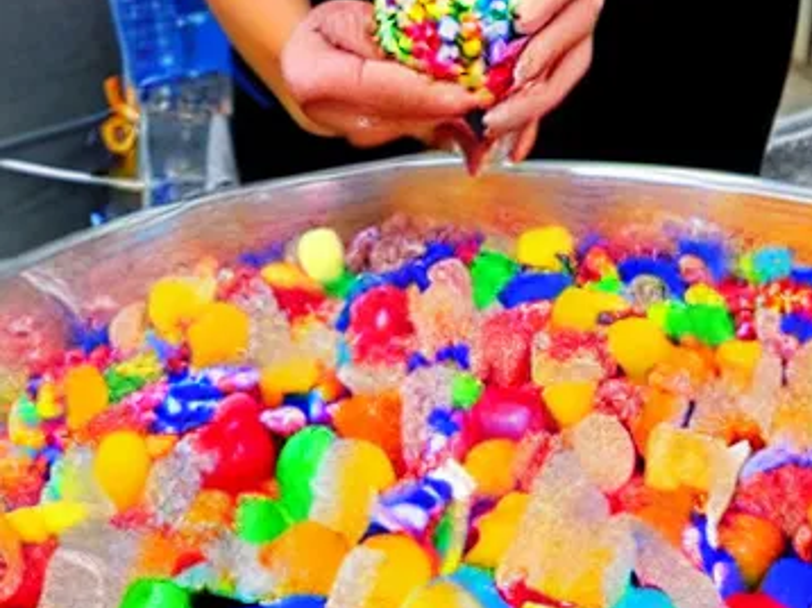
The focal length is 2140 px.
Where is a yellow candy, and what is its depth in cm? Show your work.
Position in the image: (123, 468)
Endpoints: (121, 432), (123, 511)
Apparent size = √((123 - 121)² + (511 - 432)²) = 79 px
Real size ≈ 2.2 cm
Distance from the camera = focal length × real size / apparent size = 2140 × 2.2 / 79 = 59.6 cm
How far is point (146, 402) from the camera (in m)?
0.613
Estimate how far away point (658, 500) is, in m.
0.576
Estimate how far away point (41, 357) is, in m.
0.647
